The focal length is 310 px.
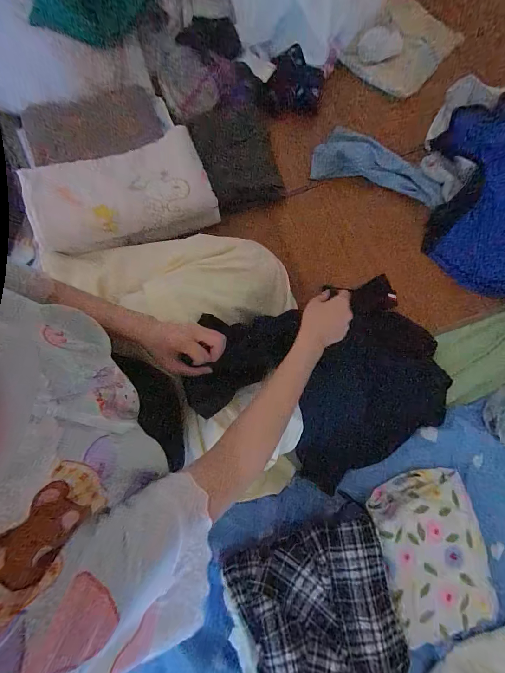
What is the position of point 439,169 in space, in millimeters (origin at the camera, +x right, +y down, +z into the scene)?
(453, -405, 755)

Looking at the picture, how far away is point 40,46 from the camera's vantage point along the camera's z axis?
2.187 ft

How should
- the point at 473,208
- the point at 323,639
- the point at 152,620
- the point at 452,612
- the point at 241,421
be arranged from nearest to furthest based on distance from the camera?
the point at 152,620 → the point at 241,421 → the point at 323,639 → the point at 452,612 → the point at 473,208

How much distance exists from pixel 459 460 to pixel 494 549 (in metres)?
0.172

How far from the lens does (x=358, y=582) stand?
470 millimetres

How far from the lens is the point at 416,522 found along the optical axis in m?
0.530

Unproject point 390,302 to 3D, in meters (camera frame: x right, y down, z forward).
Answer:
(0.306, -0.076, 0.690)

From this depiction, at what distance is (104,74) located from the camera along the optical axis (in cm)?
71.8

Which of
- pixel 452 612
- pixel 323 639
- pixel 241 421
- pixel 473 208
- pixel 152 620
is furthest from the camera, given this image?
pixel 473 208

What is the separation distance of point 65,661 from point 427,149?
1059 mm

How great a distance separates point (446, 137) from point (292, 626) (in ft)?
3.458

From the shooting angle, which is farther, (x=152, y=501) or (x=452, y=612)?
(x=452, y=612)

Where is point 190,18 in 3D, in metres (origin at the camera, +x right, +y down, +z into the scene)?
(-0.148, -0.766, 0.750)

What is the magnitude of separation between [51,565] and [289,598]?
1.357 ft

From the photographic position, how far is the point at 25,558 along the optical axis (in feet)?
0.588

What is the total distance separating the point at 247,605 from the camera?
0.450 meters

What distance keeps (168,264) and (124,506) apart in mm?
407

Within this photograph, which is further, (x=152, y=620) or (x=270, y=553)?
(x=270, y=553)

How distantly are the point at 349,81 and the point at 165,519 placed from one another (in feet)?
3.625

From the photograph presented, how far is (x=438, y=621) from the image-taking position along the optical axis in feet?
1.714

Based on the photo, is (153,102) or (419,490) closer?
(419,490)

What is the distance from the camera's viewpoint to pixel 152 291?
542 millimetres

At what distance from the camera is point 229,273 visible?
0.534 metres
